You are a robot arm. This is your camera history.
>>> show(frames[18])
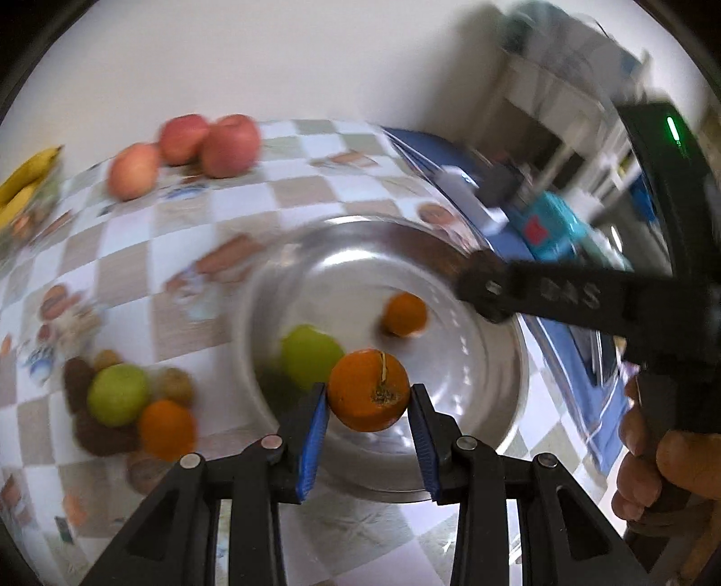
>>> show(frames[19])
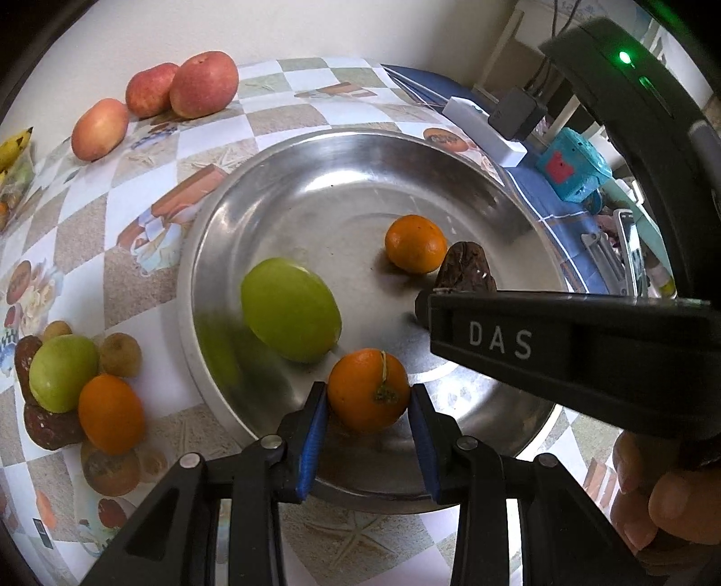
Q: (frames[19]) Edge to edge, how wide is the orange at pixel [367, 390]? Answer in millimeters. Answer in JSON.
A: {"estimate_mm": 34}
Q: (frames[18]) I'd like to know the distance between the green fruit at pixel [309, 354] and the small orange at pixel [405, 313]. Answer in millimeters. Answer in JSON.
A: {"estimate_mm": 80}
